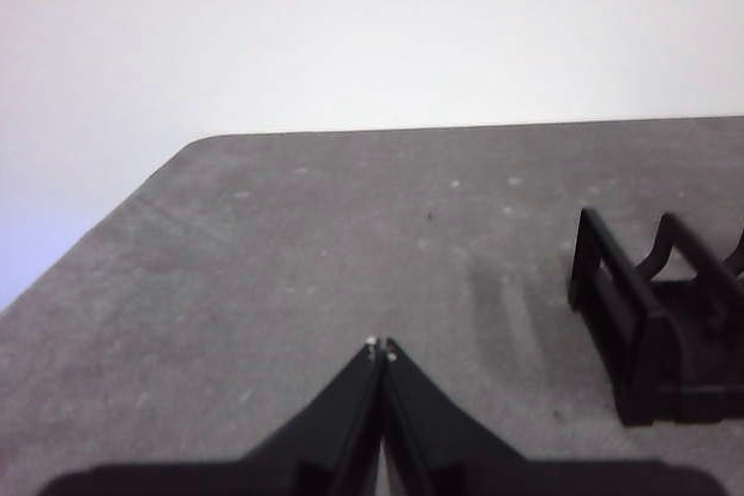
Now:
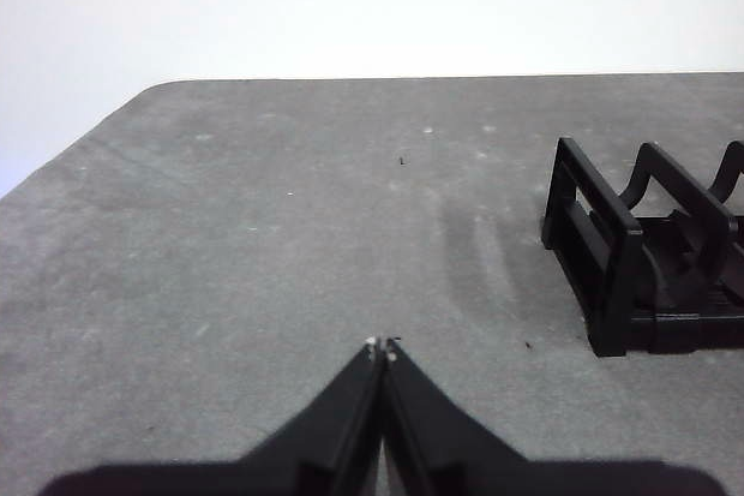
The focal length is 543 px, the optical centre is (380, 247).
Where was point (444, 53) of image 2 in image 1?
[470, 104]
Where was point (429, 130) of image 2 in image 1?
[455, 183]
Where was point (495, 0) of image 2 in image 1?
[518, 53]
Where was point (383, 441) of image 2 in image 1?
on the gripper
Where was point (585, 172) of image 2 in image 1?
[607, 244]
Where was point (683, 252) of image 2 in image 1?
[710, 317]
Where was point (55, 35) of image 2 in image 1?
[104, 96]
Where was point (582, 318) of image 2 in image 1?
[610, 386]
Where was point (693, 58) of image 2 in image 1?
[718, 102]
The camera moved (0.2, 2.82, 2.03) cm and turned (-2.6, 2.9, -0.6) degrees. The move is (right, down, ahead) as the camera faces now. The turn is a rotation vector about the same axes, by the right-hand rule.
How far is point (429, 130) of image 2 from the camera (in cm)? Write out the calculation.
Match in image 1: (455, 183)
Lens distortion: small
Corrected for the turn = (455, 183) rotated by (2.6, -2.9, 0.6) degrees = (428, 159)
Parallax in y = 159 - 130 = 29 px
Pixels from centre = 159 - 247 = -88 px
Depth = (focal length × move down - pixels from centre × move ahead) / parallax = (543 × 2.82 - (-88) × 2.03) / 29 = (1531.26 - (-178.64)) / 29 = 1709.9 / 29 = 59.0 cm
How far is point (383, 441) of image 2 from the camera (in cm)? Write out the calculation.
Match in image 1: it moves with the camera, so can't triangulate
Depth by eye ≈ 12.0 cm
